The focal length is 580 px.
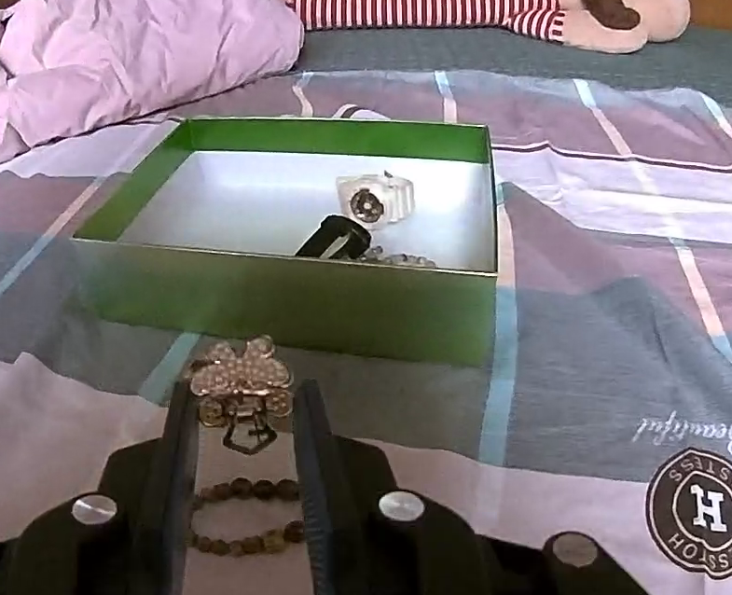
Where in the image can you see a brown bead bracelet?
[245, 519]

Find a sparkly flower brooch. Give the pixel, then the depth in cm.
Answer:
[245, 375], 12.0 cm

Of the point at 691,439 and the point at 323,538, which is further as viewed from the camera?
the point at 691,439

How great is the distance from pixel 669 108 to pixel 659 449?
556 millimetres

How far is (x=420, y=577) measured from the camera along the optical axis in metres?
0.070

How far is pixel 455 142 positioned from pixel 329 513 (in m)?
0.424

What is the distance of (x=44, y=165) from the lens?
586 mm

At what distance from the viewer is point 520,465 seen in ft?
0.962

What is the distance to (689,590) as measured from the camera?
0.224 metres

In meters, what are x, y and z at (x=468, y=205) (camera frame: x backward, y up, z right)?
(-0.477, 0.076, 0.088)

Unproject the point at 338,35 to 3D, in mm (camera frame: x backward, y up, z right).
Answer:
(-977, 477, -38)

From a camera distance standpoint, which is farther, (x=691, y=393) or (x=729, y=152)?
(x=729, y=152)

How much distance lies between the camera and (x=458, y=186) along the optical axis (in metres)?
0.483

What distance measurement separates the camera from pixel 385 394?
1.095ft

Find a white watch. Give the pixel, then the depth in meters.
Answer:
[376,200], 0.447 meters

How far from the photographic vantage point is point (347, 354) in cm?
35.9

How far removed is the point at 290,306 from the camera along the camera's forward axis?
34.1 cm

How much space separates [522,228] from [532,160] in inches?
5.70

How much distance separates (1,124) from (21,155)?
5.4 centimetres

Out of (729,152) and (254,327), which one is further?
(729,152)
